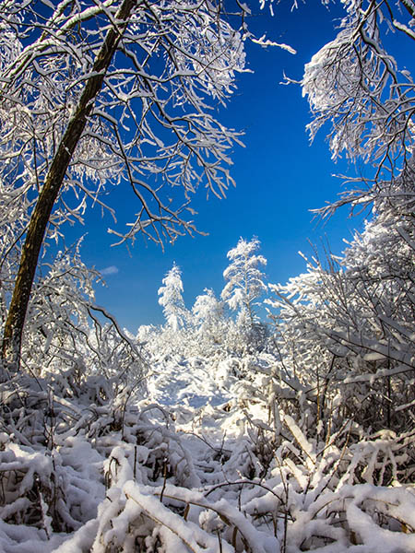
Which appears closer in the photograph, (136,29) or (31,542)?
(31,542)

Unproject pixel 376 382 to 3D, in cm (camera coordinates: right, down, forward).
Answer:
(122, 76, 227)

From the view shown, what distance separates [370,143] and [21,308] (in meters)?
6.48

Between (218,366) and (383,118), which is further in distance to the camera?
(218,366)

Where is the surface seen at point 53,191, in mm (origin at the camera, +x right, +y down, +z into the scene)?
(-1787, -987, 3658)

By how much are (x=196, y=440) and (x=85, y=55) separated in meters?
4.40

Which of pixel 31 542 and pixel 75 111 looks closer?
pixel 31 542

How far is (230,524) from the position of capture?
3.20ft

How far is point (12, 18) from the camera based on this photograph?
3.19 m

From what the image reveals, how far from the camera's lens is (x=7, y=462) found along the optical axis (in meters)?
1.52

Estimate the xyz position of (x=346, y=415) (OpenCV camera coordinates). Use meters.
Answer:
(1.09, 1.09, 2.48)

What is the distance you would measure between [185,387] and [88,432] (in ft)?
27.0

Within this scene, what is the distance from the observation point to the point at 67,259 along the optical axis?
6.52 m

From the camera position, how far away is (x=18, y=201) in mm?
4645

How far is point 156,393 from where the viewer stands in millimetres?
9148

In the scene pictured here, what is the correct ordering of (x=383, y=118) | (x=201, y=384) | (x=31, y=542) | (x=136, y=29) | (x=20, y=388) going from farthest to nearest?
(x=201, y=384) → (x=136, y=29) → (x=383, y=118) → (x=20, y=388) → (x=31, y=542)

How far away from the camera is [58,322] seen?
4.38 m

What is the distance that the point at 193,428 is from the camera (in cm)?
422

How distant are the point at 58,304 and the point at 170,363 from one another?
8504mm

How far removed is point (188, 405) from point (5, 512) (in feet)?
24.2

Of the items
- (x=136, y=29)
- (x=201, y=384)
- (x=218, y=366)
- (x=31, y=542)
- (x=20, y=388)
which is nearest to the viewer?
(x=31, y=542)

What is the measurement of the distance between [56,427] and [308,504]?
1950mm

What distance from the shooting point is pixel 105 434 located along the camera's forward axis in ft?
7.82
